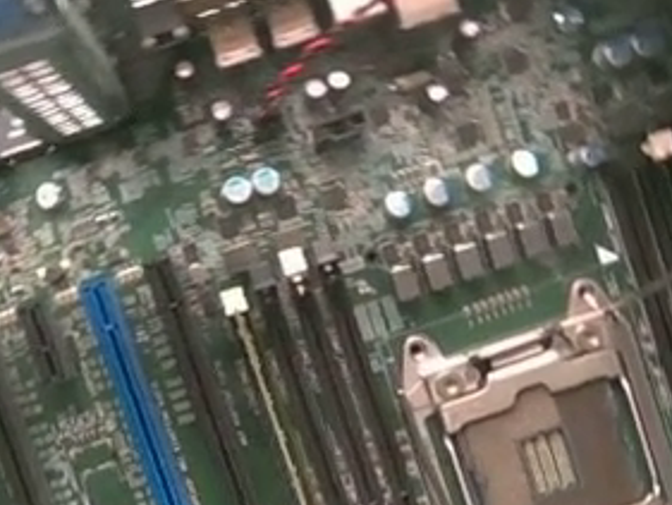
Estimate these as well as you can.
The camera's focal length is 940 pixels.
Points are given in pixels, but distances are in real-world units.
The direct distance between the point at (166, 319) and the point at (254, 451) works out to 0.051 m.
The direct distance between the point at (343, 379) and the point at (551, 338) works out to 0.067 m.
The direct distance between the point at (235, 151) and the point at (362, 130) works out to 0.040 m.
